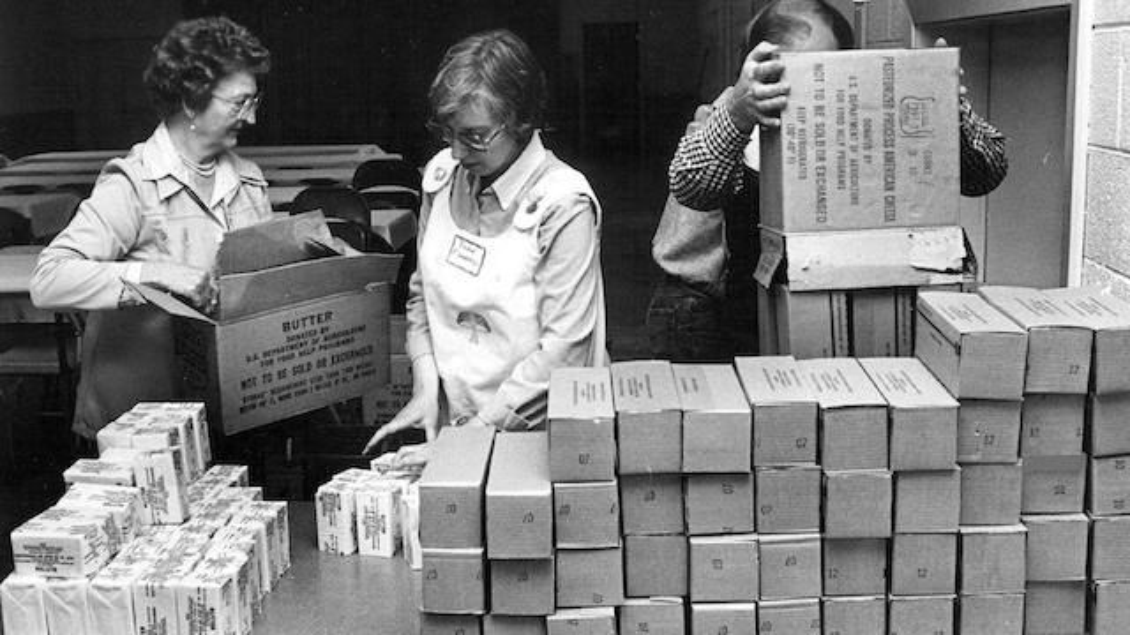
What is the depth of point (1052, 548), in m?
1.927
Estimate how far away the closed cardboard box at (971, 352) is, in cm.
187.0
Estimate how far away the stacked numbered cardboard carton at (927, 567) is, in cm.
189.9
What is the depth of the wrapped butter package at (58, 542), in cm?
201.2
